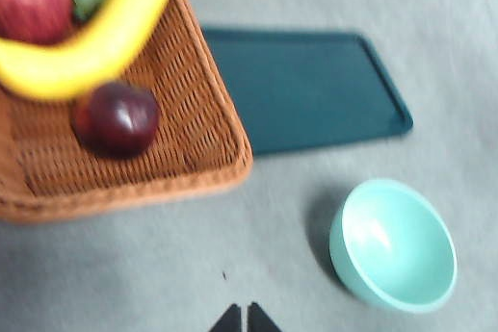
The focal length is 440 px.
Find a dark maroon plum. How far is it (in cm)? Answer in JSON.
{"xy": [117, 118], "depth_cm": 30.6}
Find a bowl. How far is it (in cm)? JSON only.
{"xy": [395, 243], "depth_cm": 45.3}
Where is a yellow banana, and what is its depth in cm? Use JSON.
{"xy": [74, 58], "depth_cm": 33.6}
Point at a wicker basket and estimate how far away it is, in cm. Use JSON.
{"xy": [208, 104], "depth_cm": 36.8}
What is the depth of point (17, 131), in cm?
33.7
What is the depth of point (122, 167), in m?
0.359
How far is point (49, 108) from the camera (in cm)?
35.5
